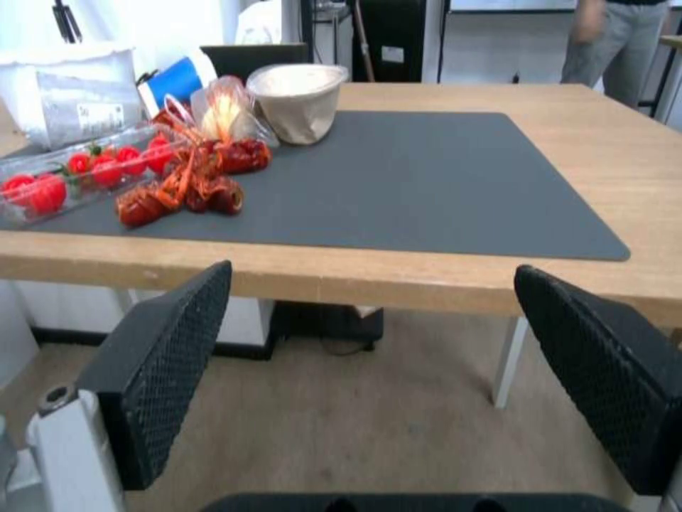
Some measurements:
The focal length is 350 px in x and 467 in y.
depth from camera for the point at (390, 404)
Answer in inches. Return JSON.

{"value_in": 43.0}

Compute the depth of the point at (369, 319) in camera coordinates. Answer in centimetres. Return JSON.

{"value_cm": 125.8}

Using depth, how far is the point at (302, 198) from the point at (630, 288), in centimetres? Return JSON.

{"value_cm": 28.6}

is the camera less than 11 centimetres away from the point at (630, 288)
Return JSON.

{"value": false}

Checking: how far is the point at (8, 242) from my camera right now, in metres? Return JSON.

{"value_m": 0.324}

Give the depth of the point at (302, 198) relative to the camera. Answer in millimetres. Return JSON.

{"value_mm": 366}

